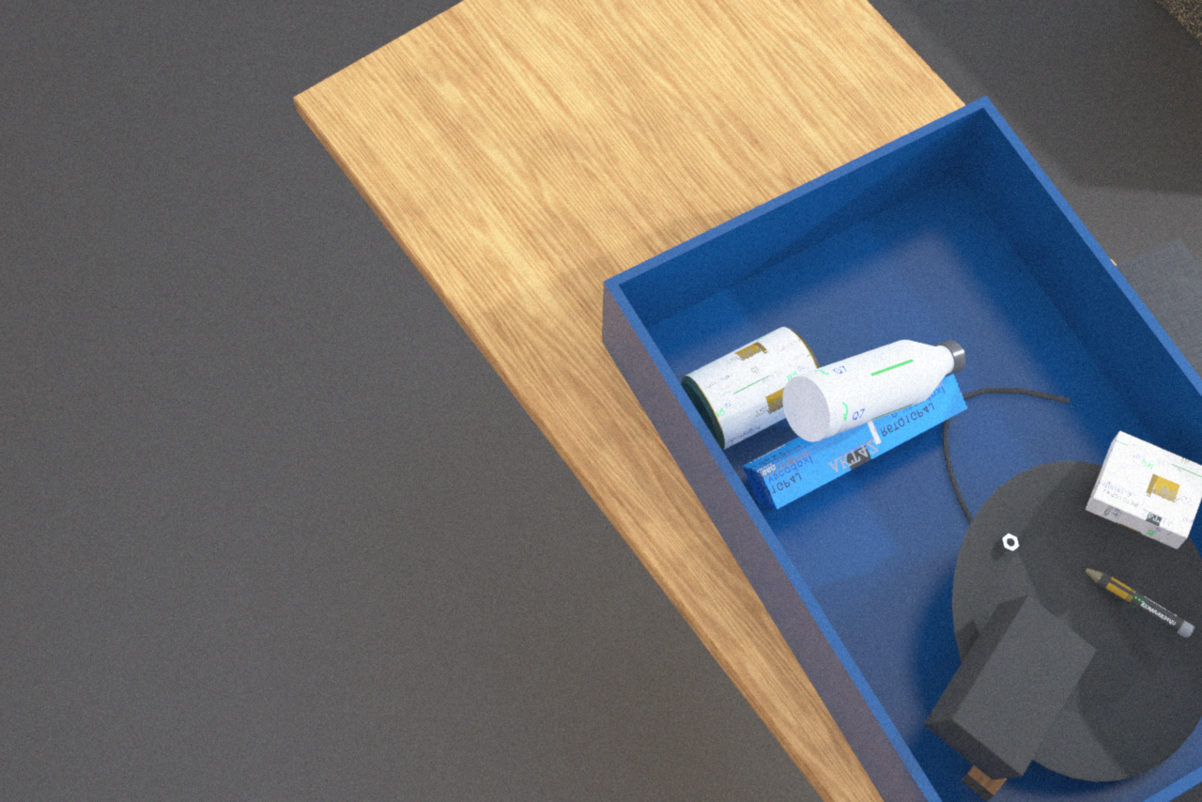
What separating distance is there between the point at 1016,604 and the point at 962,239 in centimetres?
42.2

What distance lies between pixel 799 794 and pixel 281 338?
0.977 m

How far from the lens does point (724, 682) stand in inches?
91.74

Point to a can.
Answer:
(748, 385)

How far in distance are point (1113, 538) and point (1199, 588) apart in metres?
0.087

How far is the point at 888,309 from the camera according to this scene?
1.632m

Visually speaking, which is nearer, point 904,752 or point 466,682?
point 904,752

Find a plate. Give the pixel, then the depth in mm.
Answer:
(1135, 650), 1492 mm

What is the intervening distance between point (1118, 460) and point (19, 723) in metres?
1.507

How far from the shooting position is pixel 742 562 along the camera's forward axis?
1517 mm

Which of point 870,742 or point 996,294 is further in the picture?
point 996,294

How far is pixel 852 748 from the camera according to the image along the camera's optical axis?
1.465 metres

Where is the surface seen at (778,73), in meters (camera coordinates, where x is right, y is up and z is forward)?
(0.177, 0.328, 1.745)

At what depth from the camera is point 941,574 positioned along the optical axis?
1.527 m

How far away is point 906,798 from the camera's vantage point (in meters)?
1.381

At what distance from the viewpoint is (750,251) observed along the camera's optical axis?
1.593 meters

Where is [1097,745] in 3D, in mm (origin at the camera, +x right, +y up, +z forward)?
(412, -286, 1445)

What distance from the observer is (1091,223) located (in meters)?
2.624
